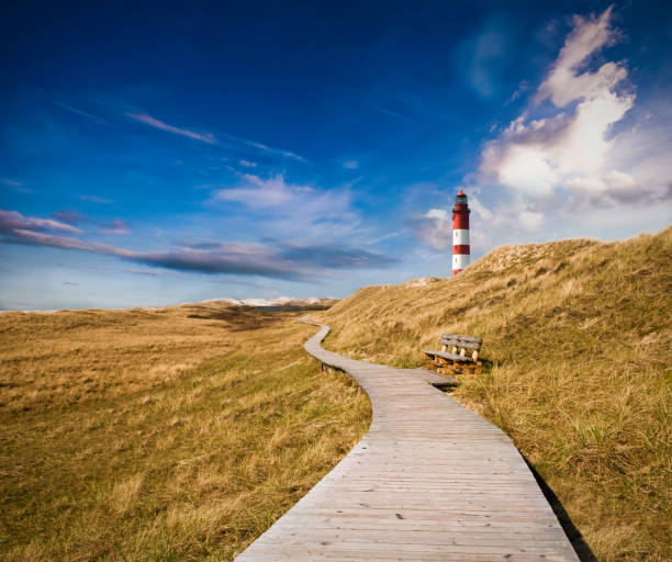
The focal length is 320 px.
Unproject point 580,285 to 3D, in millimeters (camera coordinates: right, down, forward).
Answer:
(10330, 209, 13391)

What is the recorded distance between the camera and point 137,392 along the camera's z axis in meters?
16.8

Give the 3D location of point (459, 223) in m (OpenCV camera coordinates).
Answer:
(16.54, -7.72, 42.41)

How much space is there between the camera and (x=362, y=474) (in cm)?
421

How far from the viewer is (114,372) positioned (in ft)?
64.1

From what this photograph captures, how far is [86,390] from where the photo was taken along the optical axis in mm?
16188

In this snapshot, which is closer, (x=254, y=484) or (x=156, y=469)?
(x=254, y=484)

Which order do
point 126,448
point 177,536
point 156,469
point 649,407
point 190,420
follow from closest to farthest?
point 177,536 < point 649,407 < point 156,469 < point 126,448 < point 190,420

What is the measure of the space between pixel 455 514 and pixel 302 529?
163 centimetres

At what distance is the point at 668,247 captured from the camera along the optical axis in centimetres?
1334

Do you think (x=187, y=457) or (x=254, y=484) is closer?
(x=254, y=484)

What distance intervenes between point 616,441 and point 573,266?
47.3 feet

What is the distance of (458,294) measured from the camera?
22.5 meters

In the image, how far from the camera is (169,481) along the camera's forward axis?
706 centimetres

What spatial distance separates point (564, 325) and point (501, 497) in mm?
9618

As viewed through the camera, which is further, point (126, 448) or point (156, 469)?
point (126, 448)

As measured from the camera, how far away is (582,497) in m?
4.42

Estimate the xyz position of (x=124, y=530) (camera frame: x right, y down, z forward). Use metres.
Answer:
(-3.59, 4.24, 5.38)

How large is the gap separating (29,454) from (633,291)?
20581mm

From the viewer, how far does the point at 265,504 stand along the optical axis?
4.86 meters

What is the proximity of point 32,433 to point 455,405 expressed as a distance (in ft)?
47.2

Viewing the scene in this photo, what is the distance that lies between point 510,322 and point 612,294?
355 cm

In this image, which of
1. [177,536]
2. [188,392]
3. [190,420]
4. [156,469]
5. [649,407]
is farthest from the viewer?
[188,392]
